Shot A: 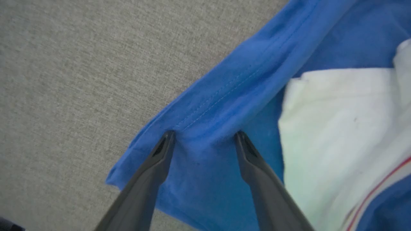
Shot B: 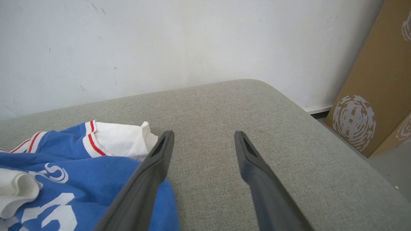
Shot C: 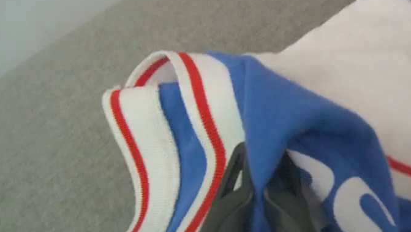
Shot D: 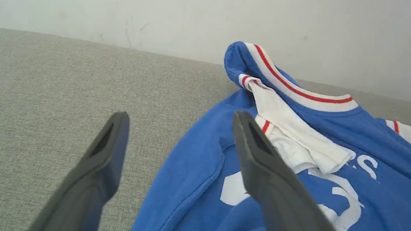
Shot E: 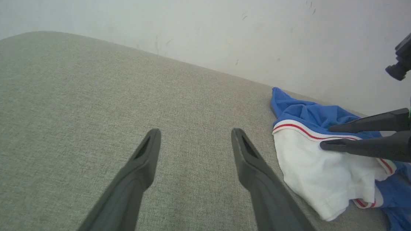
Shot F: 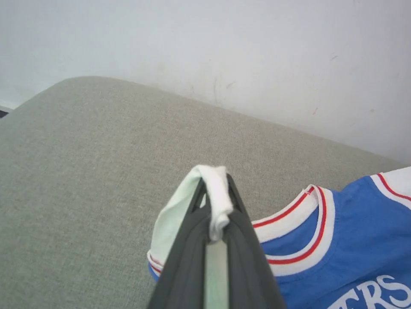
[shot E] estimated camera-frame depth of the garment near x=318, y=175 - 209 mm
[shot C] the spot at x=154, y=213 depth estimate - 148 mm
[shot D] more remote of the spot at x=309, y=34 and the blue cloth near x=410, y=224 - The spot at x=309, y=34
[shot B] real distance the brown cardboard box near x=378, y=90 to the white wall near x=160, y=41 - 744 mm
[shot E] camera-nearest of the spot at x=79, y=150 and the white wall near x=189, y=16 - The spot at x=79, y=150
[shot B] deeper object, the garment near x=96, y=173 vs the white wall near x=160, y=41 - The white wall
